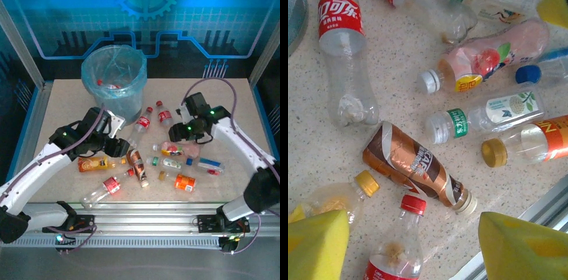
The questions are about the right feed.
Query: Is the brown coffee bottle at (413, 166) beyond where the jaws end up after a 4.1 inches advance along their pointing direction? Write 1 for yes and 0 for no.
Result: 1
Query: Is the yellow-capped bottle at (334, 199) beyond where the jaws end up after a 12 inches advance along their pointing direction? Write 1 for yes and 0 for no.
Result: 0
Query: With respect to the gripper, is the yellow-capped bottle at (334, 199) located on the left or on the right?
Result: Left.
